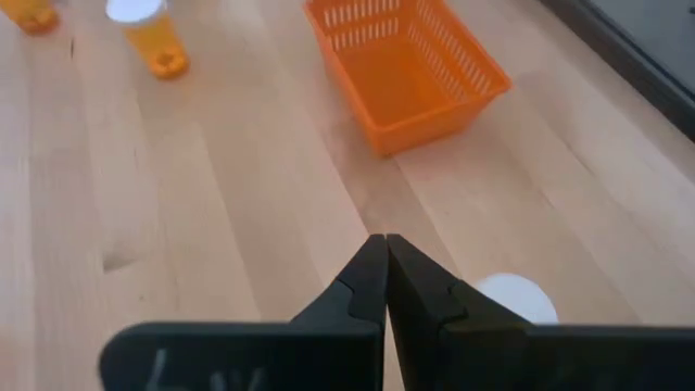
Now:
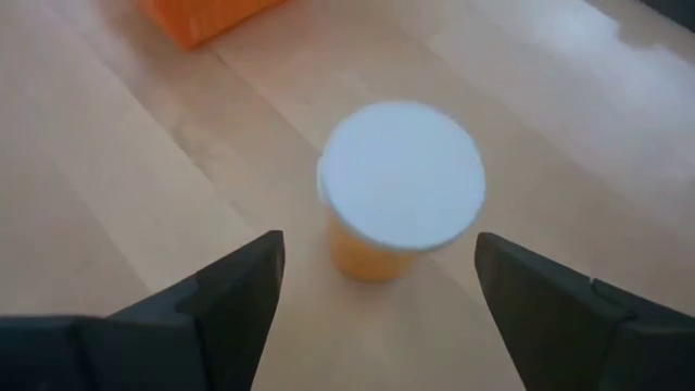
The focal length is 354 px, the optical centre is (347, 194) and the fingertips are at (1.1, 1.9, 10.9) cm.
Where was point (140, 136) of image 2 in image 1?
[341, 208]
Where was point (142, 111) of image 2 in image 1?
[345, 192]
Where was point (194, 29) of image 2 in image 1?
[388, 145]
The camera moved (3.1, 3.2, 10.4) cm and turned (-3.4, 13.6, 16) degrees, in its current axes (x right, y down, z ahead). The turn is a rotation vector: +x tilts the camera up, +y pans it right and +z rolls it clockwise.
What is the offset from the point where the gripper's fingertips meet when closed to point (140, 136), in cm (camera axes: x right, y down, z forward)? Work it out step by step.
In image 1: (341, 208)
Lens distortion: small
Without the rotation = (341, 208) rotated by (3.4, -13.6, -16) degrees = (257, 200)
Parallax in x = 257 − 140 = 117 px
Pixels from centre = 257 − 347 = -90 px
Depth = (focal length × move right − pixels from centre × move ahead) ÷ parallax = (354 × 3.1 − (-90) × 10.4) ÷ 117 = (1097.4 − (-936)) ÷ 117 = 2033.4 ÷ 117 = 17.4 cm
Right of the camera = (x − centre x) × depth ÷ focal length = (140 − 347) × 17.4 ÷ 354 = -10.2 cm
Down from the camera = (y − centre y) × depth ÷ focal length = (136 − 194) × 17.4 ÷ 354 = -2.9 cm
Offset = (right, down, depth) − fingertips = (-10.2, -2.9, 17.4) − (1.1, 1.9, 10.9) = (-11.3, -4.8, 6.5) cm
Between the fingers? no
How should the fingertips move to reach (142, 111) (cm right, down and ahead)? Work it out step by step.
In image 1: (345, 192)
Lens distortion: small
Without the rotation = (345, 192) rotated by (3.4, -13.6, -16) degrees = (257, 183)
Parallax in x = 257 − 142 = 115 px
Pixels from centre = 257 − 347 = -90 px
Depth = (focal length × move right − pixels from centre × move ahead) ÷ parallax = (354 × 3.1 − (-90) × 10.4) ÷ 115 = (1097.4 − (-936)) ÷ 115 = 2033.4 ÷ 115 = 17.7 cm
Right of the camera = (x − centre x) × depth ÷ focal length = (142 − 347) × 17.7 ÷ 354 = -10.2 cm
Down from the camera = (y − centre y) × depth ÷ focal length = (111 − 194) × 17.7 ÷ 354 = -4.1 cm
Offset = (right, down, depth) − fingertips = (-10.2, -4.1, 17.7) − (1.1, 1.9, 10.9) = (-11.3, -6.0, 6.8) cm
Between the fingers? no
